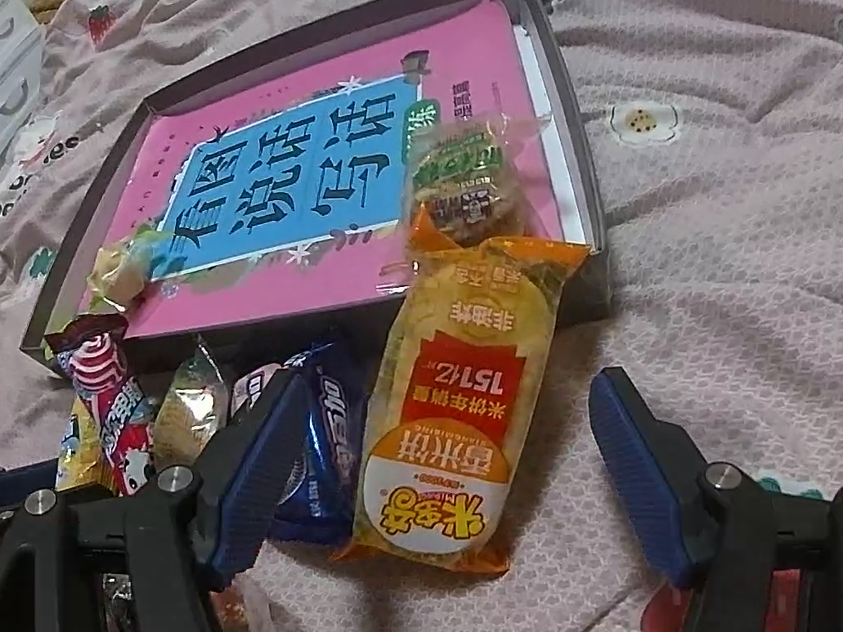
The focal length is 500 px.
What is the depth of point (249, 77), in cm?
33.1
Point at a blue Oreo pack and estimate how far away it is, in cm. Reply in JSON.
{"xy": [316, 512], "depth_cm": 12.5}
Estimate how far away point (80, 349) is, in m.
0.154
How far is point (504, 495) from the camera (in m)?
0.115
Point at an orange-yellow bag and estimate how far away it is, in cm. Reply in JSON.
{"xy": [451, 405], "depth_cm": 11.6}
